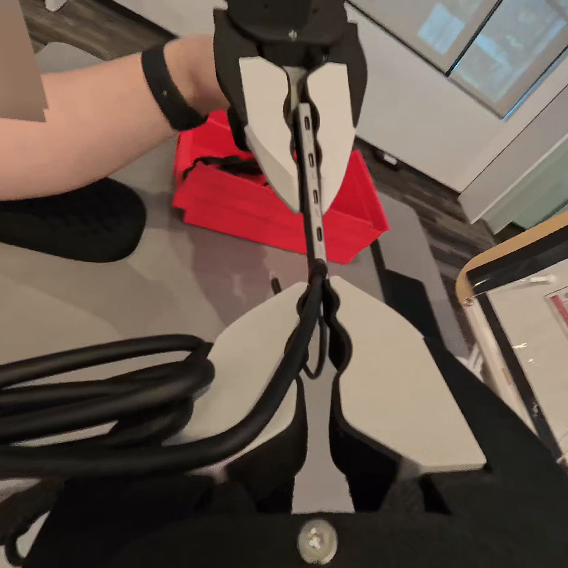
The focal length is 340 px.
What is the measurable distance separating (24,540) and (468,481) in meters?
0.31

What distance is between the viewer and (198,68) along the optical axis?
29.0cm

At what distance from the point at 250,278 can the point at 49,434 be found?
40.2 cm

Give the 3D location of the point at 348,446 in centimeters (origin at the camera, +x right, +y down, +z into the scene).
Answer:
(1.3, 3.3, 6.7)

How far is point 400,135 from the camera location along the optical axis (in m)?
2.98

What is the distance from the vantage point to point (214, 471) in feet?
0.21

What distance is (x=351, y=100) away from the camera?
21.4 cm

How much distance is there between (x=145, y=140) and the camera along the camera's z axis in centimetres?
33.0

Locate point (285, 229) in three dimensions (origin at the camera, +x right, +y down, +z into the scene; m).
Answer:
(0.005, -0.075, 0.493)

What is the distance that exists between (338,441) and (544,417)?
1.156 feet

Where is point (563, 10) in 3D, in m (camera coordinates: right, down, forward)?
(2.026, -1.966, 2.359)

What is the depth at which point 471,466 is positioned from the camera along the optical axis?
5.9 cm

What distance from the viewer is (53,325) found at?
334 mm

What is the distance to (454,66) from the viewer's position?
2639 millimetres

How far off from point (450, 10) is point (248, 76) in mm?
3077

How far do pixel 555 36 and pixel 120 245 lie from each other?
11.664 feet

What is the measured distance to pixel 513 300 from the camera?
1.236ft
